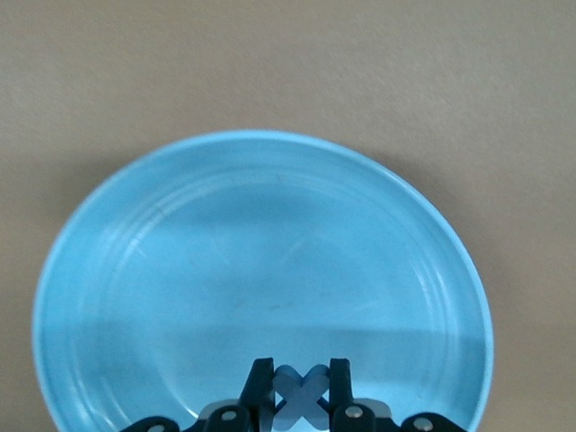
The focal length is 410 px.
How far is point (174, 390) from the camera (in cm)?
20.0
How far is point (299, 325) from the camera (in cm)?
19.2
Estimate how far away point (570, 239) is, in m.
0.18
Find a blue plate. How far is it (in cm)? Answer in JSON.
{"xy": [235, 247], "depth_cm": 18.4}
